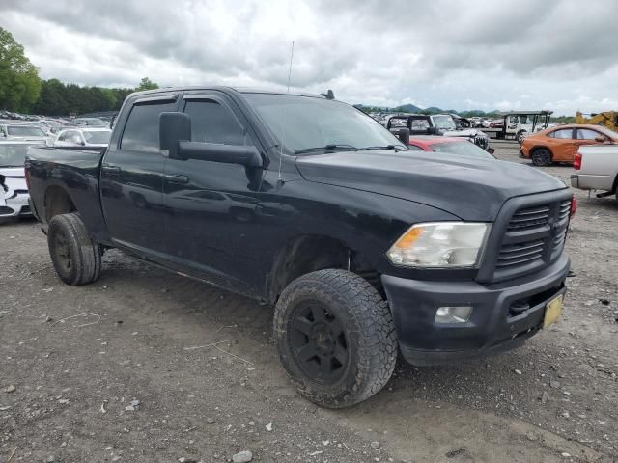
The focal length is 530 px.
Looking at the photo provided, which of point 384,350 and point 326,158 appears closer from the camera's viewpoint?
point 384,350

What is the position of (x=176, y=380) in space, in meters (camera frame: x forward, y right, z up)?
(3.46, -0.87, -0.98)

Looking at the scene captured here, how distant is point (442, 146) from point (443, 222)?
6662 mm

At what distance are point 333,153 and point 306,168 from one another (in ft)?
1.29

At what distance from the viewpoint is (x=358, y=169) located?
3.05m

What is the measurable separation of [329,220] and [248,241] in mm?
720

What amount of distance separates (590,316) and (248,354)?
9.92ft

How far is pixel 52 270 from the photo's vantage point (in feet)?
19.6

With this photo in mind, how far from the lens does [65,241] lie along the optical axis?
526 centimetres

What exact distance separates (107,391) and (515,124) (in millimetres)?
40249

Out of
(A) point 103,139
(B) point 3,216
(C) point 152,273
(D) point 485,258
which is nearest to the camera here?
(D) point 485,258

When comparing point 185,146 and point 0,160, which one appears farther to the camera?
point 0,160

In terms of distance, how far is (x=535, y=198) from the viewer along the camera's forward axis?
287cm

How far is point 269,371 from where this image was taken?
3.60 meters

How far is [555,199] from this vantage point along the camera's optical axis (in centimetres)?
303

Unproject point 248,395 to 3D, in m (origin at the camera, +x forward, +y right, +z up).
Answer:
(3.29, -0.38, -1.03)

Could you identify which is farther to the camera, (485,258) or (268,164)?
(268,164)

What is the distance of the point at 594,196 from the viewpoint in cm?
1184

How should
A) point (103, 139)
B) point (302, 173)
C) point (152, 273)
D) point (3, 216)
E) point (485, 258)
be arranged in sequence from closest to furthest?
point (485, 258)
point (302, 173)
point (152, 273)
point (3, 216)
point (103, 139)

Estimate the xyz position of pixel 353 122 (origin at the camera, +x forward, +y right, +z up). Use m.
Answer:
(4.25, 0.36, 0.89)

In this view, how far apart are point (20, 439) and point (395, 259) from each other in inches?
86.5

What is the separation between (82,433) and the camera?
9.36ft

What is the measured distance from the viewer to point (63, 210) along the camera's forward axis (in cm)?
567
